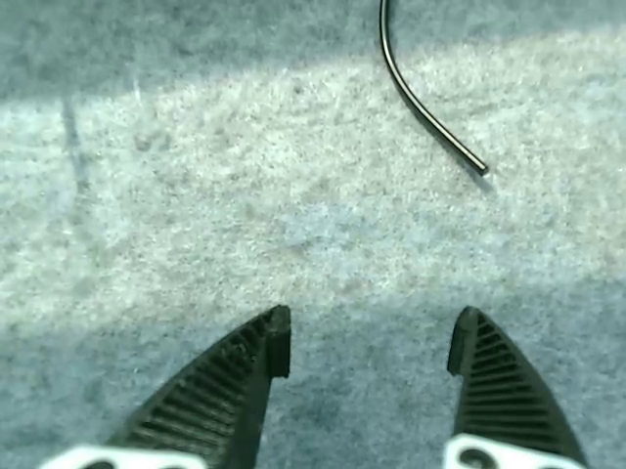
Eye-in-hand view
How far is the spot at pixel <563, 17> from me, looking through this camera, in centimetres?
roughly 15.7 cm
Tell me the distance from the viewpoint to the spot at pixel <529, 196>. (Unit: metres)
roughly 0.145 m
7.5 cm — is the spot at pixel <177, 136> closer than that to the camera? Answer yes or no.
no
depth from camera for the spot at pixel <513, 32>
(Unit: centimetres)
roughly 15.6 cm
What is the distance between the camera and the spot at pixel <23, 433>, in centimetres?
roughly 13.6 cm
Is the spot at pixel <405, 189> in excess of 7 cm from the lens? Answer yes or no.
yes
